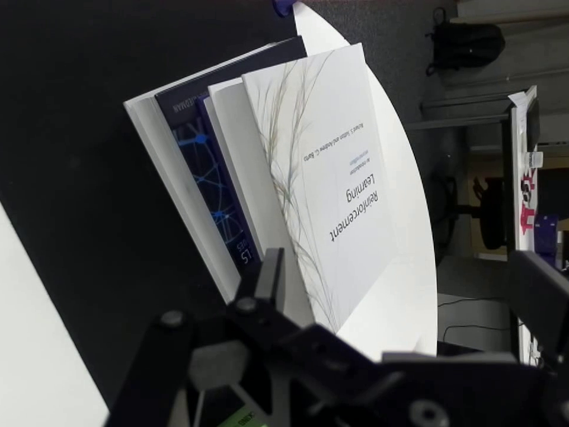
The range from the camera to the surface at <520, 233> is 211 cm.
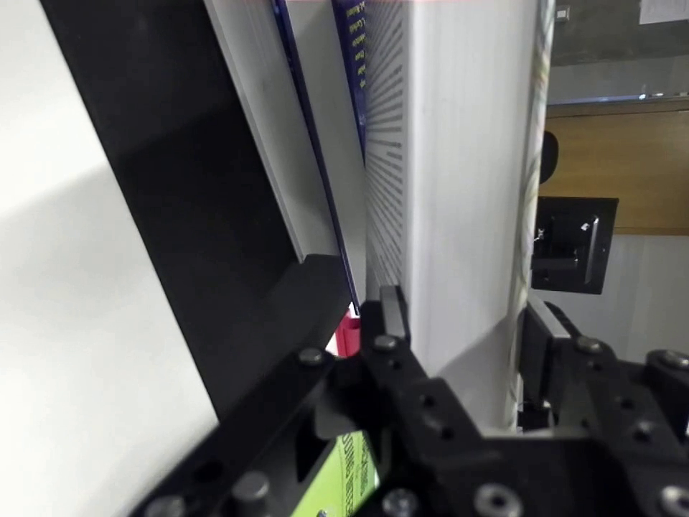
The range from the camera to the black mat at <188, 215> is 29 cm.
